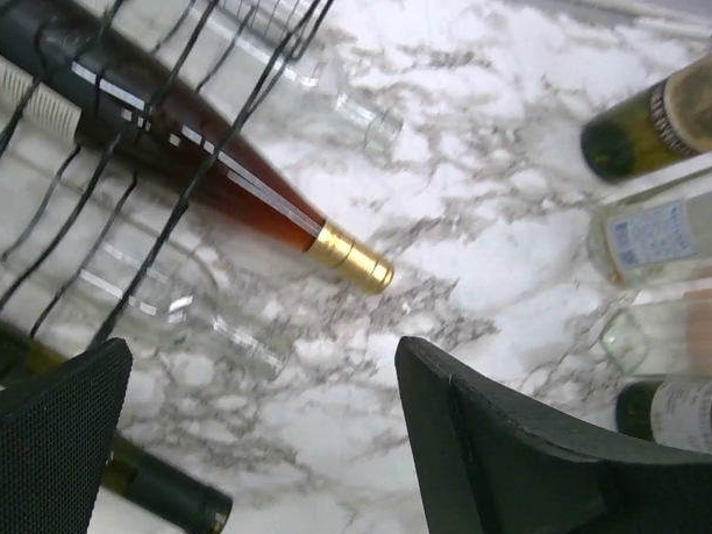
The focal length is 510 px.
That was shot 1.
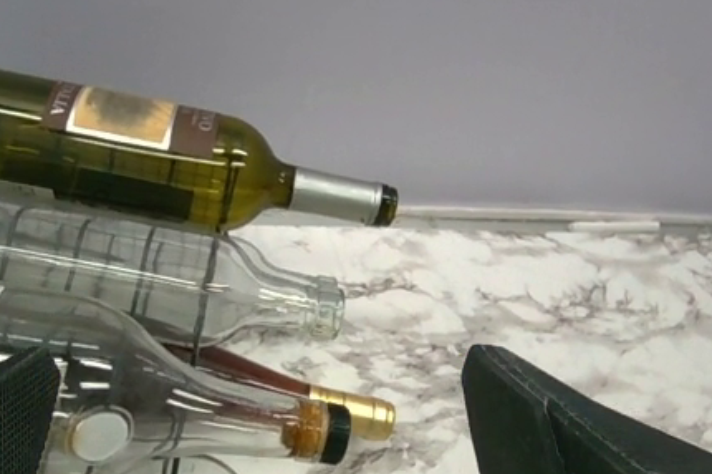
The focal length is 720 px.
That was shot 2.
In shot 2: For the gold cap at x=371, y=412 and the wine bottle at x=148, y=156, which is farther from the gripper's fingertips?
the gold cap
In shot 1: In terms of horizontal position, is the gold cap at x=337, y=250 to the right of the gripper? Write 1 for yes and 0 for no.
1
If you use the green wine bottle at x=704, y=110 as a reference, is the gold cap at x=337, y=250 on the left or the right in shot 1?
left
